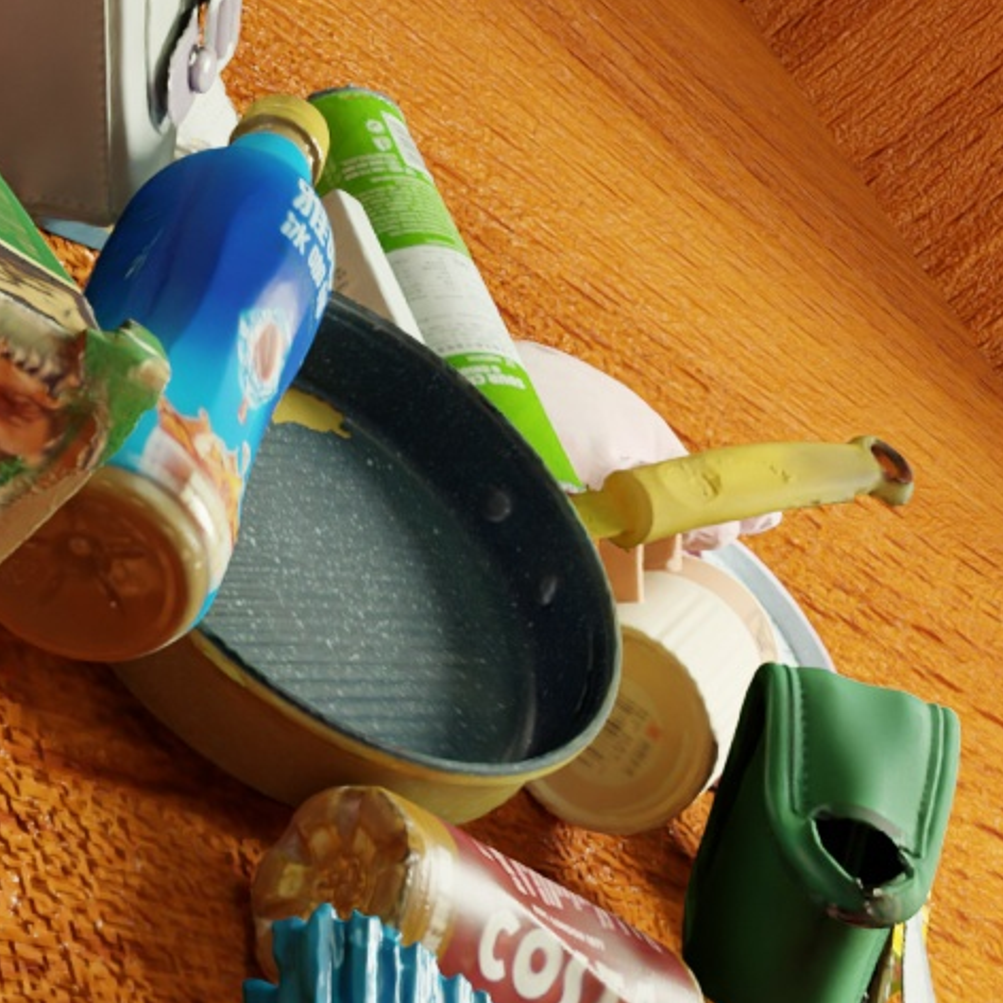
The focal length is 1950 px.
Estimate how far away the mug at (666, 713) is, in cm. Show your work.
Edges: (727, 572), (594, 832)
True span across the line of sight ~ 10.9 cm
Span in pixels = sqrt((727 - 594)**2 + (832 - 572)**2) = 292 px
Distance = focal length * true span / span in pixels = 1950 * 10.9 / 292 = 72.8 cm
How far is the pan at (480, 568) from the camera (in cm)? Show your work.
Edges: (120, 675), (905, 467)
True span across the line of sight ~ 26.6 cm
Span in pixels = sqrt((905 - 120)**2 + (675 - 467)**2) = 812 px
Distance = focal length * true span / span in pixels = 1950 * 26.6 / 812 = 63.9 cm
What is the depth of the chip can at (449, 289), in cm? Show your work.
Edges: (371, 92), (568, 491)
True span across the line of sight ~ 18.3 cm
Span in pixels = sqrt((568 - 371)**2 + (491 - 92)**2) = 445 px
Distance = focal length * true span / span in pixels = 1950 * 18.3 / 445 = 80.2 cm
